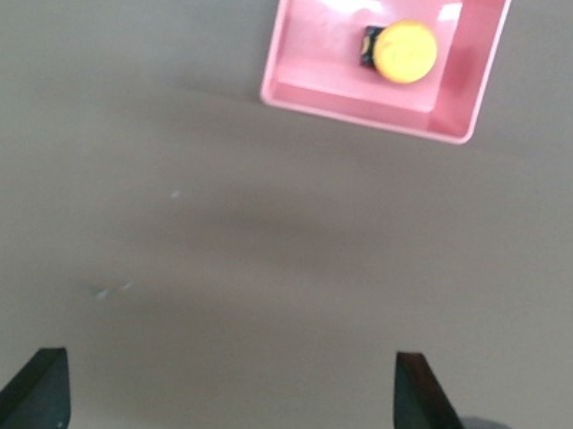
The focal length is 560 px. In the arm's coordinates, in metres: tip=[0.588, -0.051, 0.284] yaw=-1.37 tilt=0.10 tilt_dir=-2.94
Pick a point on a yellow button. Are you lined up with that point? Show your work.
Yellow button: pixel (405, 46)
Going straight down, the gripper lands at: (256, 162)
Offset right in the picture ≈ 0.097 m
Offset up in the picture ≈ 0.090 m
Picture right, in the arm's axes = (cos(yaw), sin(yaw)) = (cos(-1.37), sin(-1.37)) = (0.199, -0.980)
Picture up, in the arm's axes = (-sin(yaw), cos(yaw)) = (0.980, 0.199)
Move = offset right · picture right + offset up · picture up = 0.097 · (0.199, -0.980) + 0.090 · (0.980, 0.199) = (0.108, -0.077) m
New position = tip + move = (0.588, -0.051) + (0.108, -0.077) = (0.696, -0.128) m
Distance to move = √(0.108² + (-0.077)²) = 0.133 m
Lined up (within 0.02 m)? 0.133 ≥ 0.02, so no
